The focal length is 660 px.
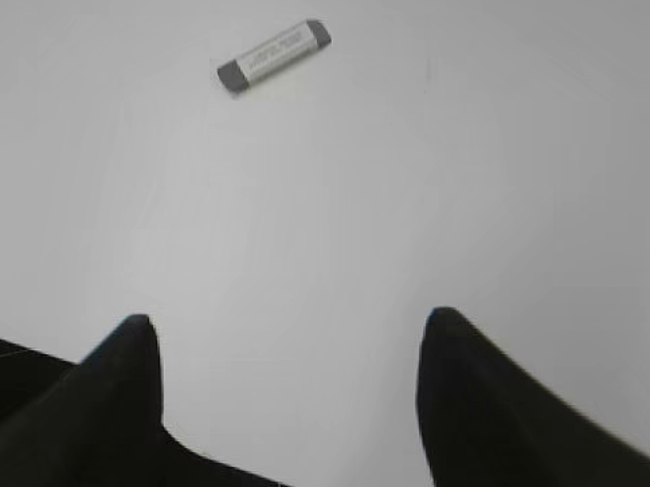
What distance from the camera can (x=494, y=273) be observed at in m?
0.347

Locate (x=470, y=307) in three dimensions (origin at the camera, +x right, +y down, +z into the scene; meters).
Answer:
(0.075, 0.033, 0.345)

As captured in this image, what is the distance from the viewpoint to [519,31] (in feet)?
1.177

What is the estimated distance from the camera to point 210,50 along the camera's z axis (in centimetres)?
36.1

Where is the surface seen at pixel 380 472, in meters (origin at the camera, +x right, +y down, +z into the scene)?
(0.028, 0.116, 0.338)

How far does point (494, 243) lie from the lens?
348 mm

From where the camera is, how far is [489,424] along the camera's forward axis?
88mm

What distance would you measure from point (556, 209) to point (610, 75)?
0.255 feet

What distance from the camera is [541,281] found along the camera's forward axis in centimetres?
34.6

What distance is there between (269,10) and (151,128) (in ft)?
0.304

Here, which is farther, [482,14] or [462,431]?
[482,14]

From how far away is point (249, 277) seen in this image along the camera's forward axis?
349 mm

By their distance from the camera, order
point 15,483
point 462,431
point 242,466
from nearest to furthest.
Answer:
point 15,483 < point 462,431 < point 242,466

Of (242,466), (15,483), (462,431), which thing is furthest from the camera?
(242,466)

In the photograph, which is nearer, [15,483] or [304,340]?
[15,483]

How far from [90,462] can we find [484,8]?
338 millimetres

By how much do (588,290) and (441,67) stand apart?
0.458ft

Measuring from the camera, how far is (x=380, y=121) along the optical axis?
13.99 inches

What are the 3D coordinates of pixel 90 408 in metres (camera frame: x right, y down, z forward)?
(-0.031, 0.021, 0.086)

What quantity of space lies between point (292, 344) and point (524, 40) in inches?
8.04

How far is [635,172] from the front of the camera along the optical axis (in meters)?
0.351

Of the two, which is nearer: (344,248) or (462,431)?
(462,431)

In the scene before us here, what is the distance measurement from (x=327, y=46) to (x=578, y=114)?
13.8 centimetres
